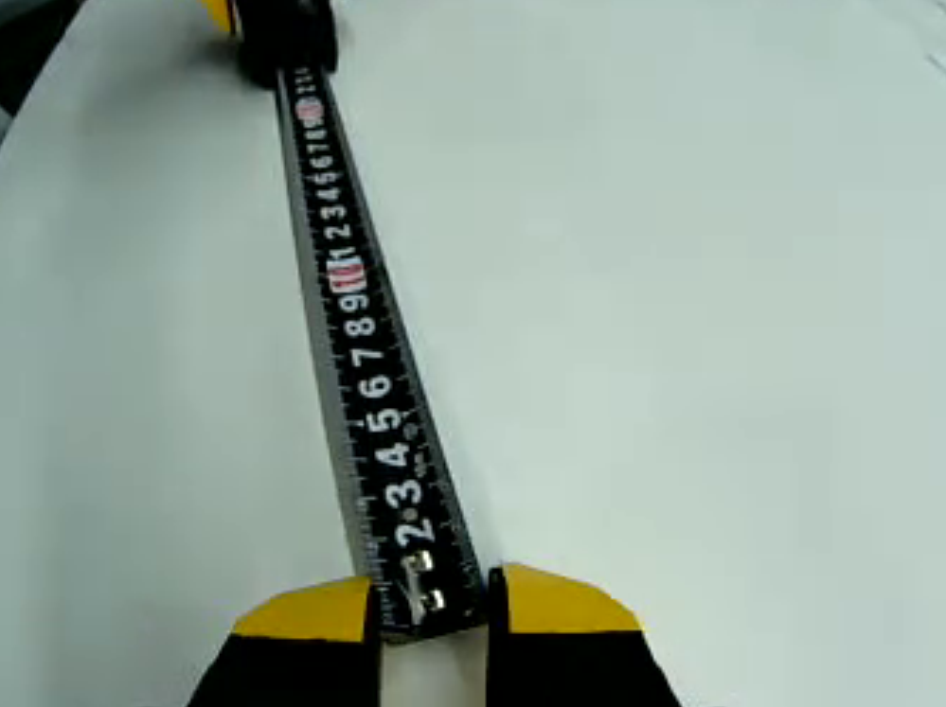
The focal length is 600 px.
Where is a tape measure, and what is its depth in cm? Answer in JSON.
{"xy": [393, 478], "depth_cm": 13.8}
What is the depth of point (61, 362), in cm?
18.3
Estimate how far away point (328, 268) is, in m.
0.188
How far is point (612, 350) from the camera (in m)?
0.166
